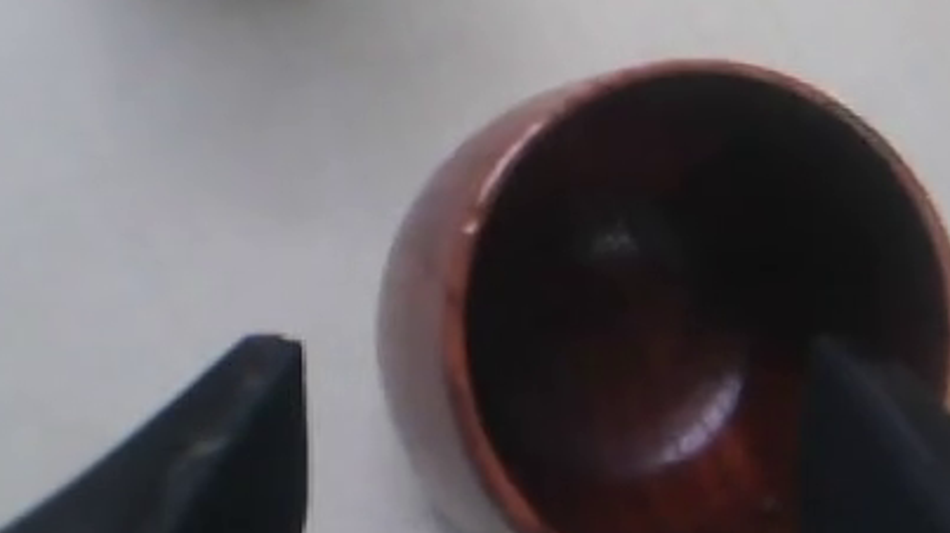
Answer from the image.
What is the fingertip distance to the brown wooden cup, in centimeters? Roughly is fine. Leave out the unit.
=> 8
